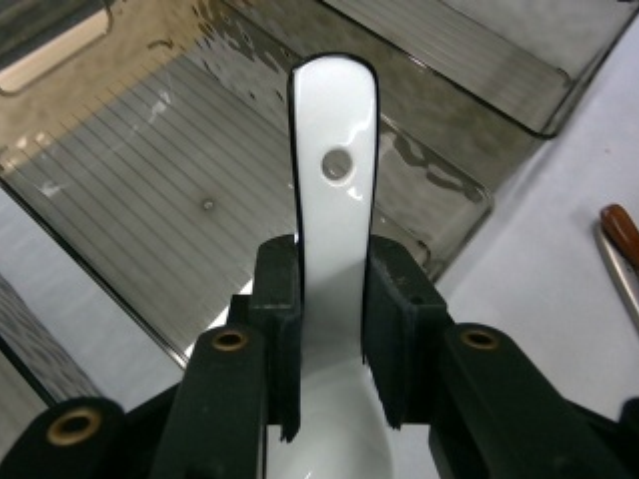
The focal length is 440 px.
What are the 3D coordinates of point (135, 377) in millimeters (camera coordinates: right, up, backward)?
(-100, -75, -230)

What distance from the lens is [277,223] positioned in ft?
0.898

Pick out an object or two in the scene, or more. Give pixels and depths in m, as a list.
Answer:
- white ceramic soup spoon (333, 201): 0.086 m

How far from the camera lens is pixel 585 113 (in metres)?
0.342

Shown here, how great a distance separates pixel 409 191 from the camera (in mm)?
295

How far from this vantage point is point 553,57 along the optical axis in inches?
13.80

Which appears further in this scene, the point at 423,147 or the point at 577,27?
the point at 577,27

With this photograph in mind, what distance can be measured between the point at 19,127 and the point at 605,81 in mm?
434

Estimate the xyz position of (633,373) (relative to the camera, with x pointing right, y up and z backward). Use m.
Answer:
(0.186, -0.079, -0.267)

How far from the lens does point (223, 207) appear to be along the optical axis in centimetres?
27.4

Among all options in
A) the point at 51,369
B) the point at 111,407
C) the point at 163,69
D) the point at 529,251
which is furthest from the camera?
the point at 163,69

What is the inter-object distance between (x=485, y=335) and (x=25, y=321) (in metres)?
0.223

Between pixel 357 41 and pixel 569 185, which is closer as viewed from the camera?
pixel 357 41

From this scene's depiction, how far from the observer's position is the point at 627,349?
10.73 inches

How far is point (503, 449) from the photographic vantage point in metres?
0.052

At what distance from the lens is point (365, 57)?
259 mm

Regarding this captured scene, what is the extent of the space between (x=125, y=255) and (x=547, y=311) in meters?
0.260

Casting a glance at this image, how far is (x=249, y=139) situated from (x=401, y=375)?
24.5 centimetres
